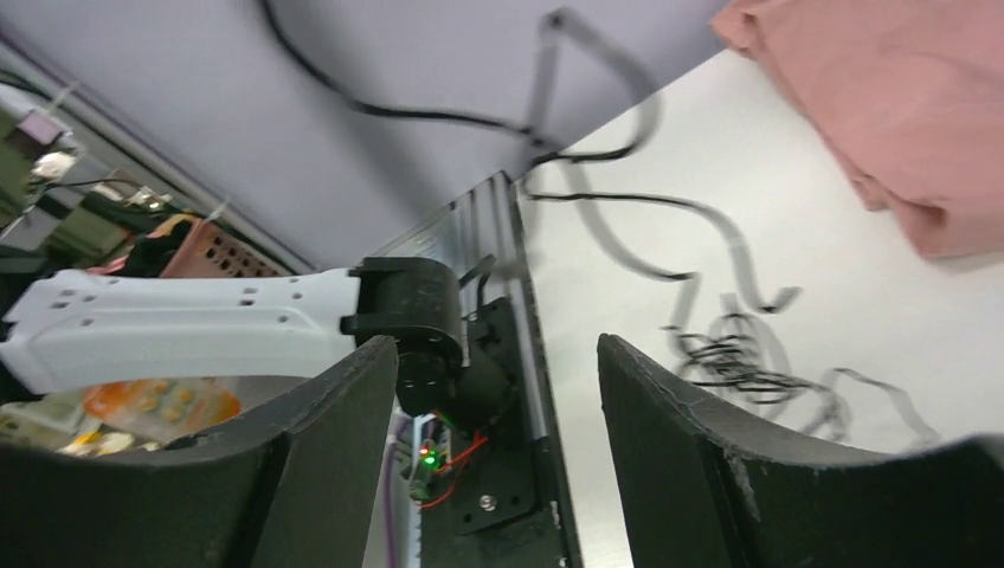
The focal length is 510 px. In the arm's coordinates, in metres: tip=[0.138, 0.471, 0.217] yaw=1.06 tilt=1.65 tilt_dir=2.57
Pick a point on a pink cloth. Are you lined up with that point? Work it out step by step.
Pink cloth: at (887, 65)
Where the gripper would land if lowered vertically: (710, 543)
Error right in the image ≈ 0.212 m
Error up in the image ≈ 0.262 m
Image right, in the arm's axes = (cos(yaw), sin(yaw)) = (cos(1.06), sin(1.06)) = (0.489, 0.872)
Image up, in the arm's axes = (-sin(yaw), cos(yaw)) = (-0.872, 0.489)
Move = error right × image right + error up × image up = 0.212 × (0.489, 0.872) + 0.262 × (-0.872, 0.489) = (-0.125, 0.313) m
New position = tip + move = (0.138, 0.471) + (-0.125, 0.313) = (0.013, 0.784) m
Distance to move = √((-0.125)² + 0.313²) = 0.337 m
Lined up (within 0.02 m)? 0.337 ≥ 0.02, so no
